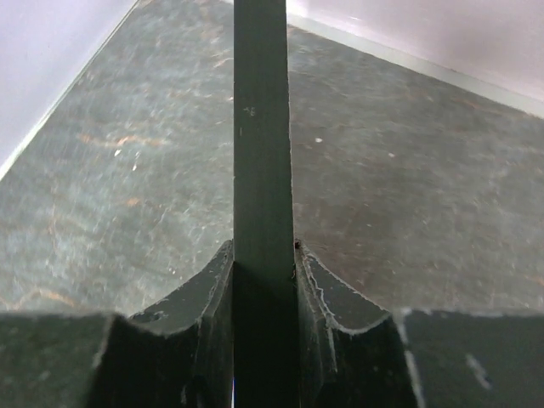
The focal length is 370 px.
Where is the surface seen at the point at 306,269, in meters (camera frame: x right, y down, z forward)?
(0.010, 0.019, 0.108)

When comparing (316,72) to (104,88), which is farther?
(104,88)

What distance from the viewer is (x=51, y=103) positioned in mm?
667

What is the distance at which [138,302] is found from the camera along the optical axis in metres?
0.499

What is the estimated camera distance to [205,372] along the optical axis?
0.220ft

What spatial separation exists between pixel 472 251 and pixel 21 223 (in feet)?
2.171

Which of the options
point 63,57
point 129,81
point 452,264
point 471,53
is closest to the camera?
point 452,264

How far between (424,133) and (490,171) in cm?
8.9

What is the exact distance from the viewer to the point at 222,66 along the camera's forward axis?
588 mm

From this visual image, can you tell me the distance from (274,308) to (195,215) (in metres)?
0.414

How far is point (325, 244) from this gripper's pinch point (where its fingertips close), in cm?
31.8

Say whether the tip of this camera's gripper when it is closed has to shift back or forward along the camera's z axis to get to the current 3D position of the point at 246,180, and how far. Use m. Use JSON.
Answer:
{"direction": "back", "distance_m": 0.018}

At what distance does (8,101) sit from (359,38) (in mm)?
630

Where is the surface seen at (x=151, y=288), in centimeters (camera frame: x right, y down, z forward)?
(-16.4, 11.6, 49.9)

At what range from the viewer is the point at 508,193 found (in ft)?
1.390

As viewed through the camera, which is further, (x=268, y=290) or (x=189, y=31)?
(x=189, y=31)

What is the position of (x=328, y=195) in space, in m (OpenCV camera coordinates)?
(0.073, -0.010, 0.477)

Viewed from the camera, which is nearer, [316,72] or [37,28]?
[316,72]

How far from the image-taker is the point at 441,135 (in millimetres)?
464

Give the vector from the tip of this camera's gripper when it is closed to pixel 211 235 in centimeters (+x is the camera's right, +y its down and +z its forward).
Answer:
(-8.0, 2.5, 35.2)

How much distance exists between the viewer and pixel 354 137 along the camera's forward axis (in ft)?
1.618

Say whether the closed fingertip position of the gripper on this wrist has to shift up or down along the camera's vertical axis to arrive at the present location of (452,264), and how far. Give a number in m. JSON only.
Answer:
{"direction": "down", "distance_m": 0.051}

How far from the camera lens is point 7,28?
612 mm

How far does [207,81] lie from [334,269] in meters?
0.358

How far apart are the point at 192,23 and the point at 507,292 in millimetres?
616

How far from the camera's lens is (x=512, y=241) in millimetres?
407

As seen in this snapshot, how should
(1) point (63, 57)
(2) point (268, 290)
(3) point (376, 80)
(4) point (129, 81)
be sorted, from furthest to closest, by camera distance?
(1) point (63, 57) → (4) point (129, 81) → (3) point (376, 80) → (2) point (268, 290)
